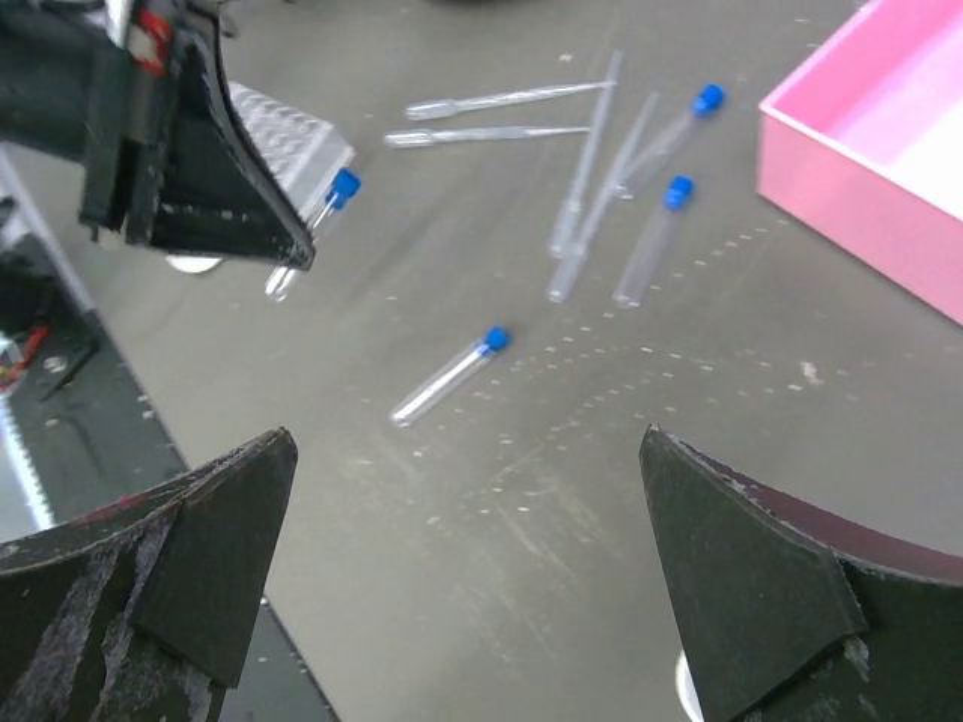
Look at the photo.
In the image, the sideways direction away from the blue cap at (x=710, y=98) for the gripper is left.
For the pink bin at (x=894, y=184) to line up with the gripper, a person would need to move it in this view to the left.
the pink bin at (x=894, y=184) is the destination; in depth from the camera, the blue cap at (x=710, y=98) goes closer
